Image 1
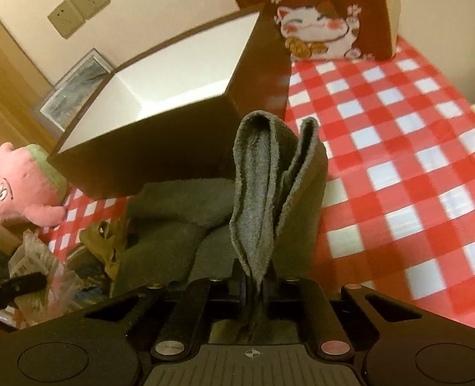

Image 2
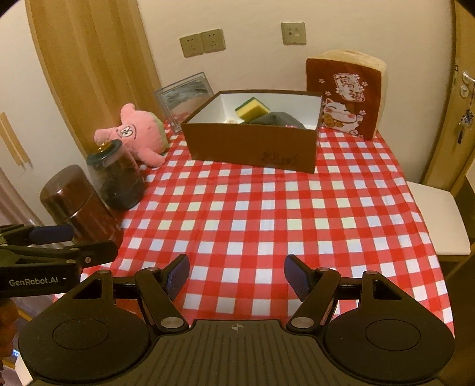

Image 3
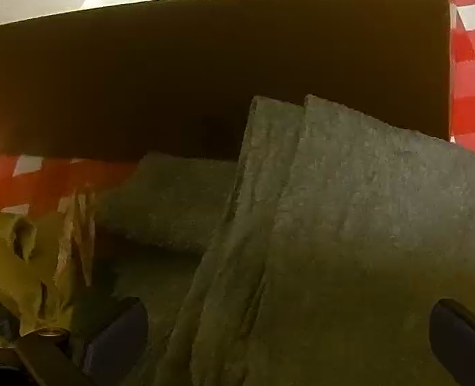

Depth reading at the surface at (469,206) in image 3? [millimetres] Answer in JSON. {"answer_mm": 176}
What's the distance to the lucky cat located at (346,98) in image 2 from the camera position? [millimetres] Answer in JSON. {"answer_mm": 517}
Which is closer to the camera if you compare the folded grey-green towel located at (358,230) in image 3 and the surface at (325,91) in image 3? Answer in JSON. {"answer": "folded grey-green towel located at (358,230) in image 3"}
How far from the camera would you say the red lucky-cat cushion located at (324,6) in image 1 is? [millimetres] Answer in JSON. {"answer_mm": 310}
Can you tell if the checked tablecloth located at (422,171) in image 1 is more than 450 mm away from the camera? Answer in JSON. {"answer": false}
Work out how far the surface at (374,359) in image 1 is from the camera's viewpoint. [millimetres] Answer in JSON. {"answer_mm": 48}
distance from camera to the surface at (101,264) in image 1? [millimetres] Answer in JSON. {"answer_mm": 323}
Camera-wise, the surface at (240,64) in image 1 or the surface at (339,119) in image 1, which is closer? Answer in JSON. {"answer": "surface at (240,64) in image 1"}
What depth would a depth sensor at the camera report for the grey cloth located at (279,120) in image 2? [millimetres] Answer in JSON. {"answer_mm": 563}
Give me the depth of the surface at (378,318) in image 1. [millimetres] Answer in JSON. {"answer_mm": 63}
